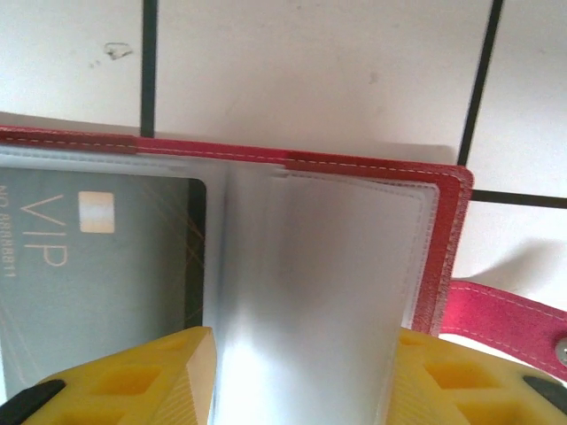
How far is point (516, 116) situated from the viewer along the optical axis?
115 millimetres

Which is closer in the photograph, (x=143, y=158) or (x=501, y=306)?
(x=143, y=158)

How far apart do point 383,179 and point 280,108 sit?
0.121 feet

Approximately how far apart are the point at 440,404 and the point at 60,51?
11.6cm

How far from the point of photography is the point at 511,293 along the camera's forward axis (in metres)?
0.120

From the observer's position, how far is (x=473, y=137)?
0.115 meters

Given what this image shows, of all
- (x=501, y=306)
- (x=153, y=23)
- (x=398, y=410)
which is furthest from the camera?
(x=501, y=306)

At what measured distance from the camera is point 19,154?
0.088 metres

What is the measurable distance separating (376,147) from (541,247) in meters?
0.078

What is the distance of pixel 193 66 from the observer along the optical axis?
97mm

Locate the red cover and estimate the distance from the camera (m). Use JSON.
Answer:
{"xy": [372, 165], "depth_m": 0.103}

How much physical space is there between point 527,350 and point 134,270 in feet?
0.443

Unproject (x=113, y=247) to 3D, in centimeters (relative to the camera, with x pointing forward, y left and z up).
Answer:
(9.7, 4.7, -0.9)

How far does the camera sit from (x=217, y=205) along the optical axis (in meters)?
0.099

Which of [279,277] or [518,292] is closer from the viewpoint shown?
[279,277]

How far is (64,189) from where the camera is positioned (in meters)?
0.092

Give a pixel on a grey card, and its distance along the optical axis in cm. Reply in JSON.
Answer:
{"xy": [97, 258], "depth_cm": 9.7}

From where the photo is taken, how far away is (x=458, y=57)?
0.107 meters

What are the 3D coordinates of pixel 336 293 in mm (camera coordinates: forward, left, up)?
(103, -16, -23)
